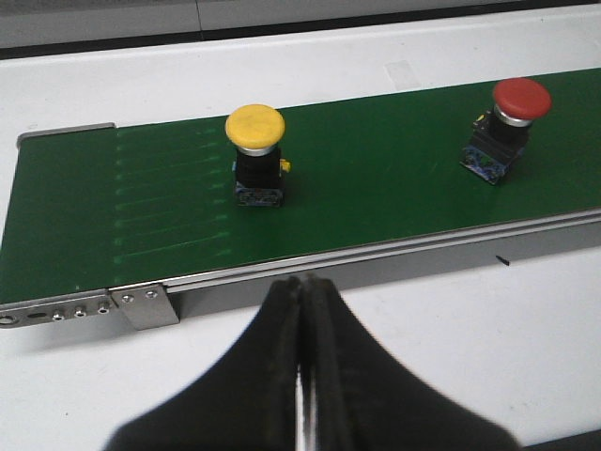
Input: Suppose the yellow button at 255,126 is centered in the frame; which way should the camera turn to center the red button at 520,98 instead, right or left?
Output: right
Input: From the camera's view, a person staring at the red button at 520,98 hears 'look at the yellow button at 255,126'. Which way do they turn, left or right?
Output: left
